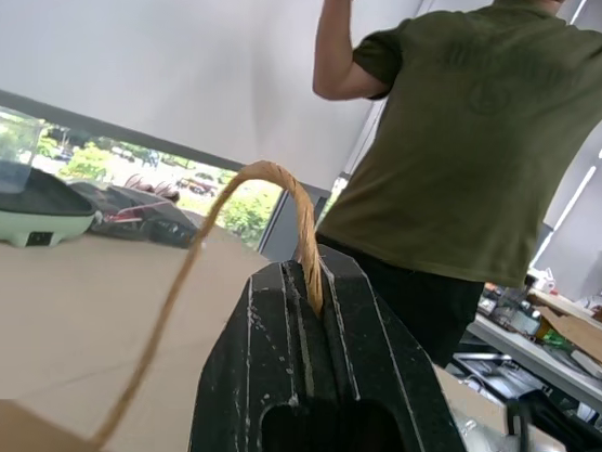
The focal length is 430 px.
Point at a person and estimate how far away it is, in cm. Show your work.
Pixel: (475, 156)
Endpoints: (459, 11), (459, 341)
Span in the image = 341 − 11 = 330 px
Actual span ≈ 70.9 cm
Depth = focal length × actual span ÷ span in the image = 430 × 70.9 ÷ 330 = 92.4 cm
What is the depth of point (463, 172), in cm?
88.1
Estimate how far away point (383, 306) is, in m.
0.07
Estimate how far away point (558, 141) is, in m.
0.87
